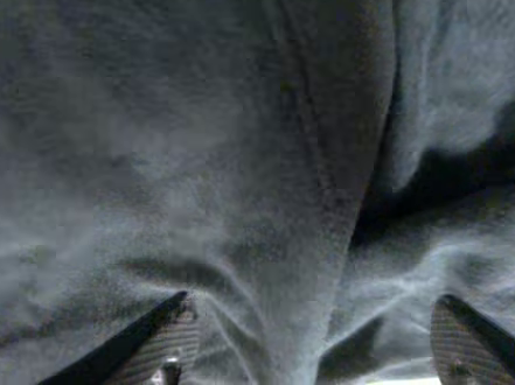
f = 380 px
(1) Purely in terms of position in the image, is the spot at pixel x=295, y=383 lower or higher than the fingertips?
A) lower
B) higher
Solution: A
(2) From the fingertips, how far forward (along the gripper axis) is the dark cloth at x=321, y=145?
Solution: 2.2cm
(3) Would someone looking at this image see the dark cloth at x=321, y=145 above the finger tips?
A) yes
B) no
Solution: A
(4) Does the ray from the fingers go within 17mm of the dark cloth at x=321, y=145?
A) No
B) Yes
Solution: A
